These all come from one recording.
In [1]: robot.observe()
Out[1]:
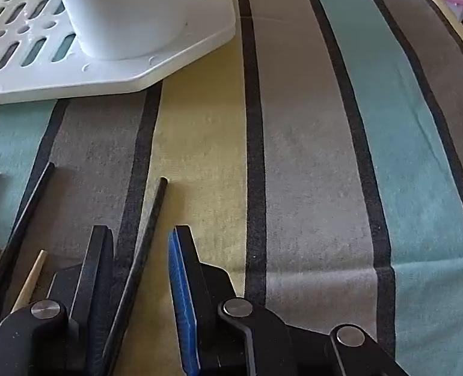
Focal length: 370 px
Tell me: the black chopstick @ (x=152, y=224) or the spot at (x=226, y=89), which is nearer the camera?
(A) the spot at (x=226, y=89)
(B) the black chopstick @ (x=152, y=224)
B
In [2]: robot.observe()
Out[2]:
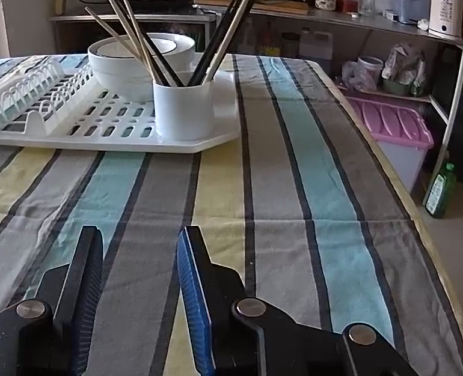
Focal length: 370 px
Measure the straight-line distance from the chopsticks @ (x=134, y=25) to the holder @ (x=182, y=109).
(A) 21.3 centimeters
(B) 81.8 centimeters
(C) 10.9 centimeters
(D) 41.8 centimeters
C
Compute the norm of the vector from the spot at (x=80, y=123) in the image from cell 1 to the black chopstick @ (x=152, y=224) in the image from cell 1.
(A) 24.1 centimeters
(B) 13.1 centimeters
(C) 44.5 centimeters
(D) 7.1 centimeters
D
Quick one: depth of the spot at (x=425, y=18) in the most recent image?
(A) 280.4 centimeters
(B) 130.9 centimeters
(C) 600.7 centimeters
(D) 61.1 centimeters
B
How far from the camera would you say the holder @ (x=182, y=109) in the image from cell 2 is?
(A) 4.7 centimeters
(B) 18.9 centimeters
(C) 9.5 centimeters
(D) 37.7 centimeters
D
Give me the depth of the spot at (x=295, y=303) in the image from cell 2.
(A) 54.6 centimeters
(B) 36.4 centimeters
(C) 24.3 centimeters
C
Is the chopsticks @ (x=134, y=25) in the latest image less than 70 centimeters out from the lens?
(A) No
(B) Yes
B
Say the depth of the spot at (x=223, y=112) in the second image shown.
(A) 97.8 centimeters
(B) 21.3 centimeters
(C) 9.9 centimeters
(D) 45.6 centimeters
D
